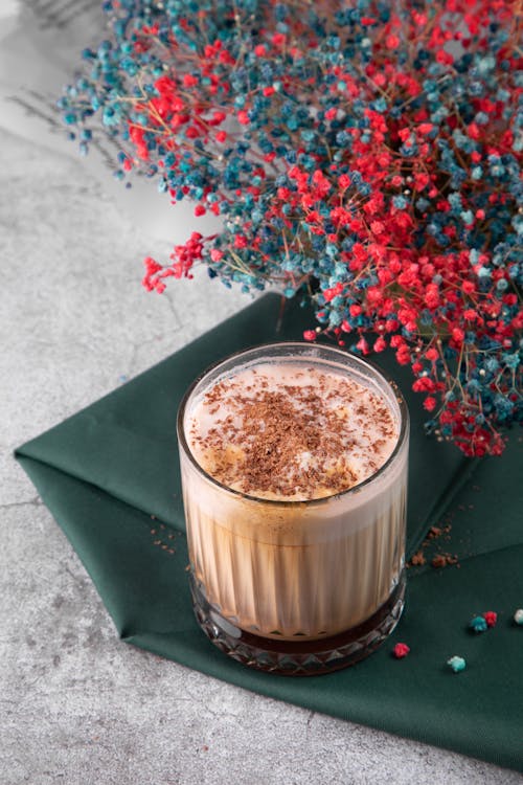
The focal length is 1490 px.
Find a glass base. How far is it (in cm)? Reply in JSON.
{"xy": [298, 650], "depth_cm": 55.3}
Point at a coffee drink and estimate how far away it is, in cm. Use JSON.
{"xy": [295, 491], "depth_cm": 51.7}
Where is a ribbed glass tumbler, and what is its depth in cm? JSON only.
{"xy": [297, 546], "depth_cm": 52.1}
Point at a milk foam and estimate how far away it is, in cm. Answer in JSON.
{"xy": [311, 428], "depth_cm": 54.1}
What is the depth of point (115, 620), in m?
0.572
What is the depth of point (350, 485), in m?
0.521
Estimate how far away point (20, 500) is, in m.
0.635
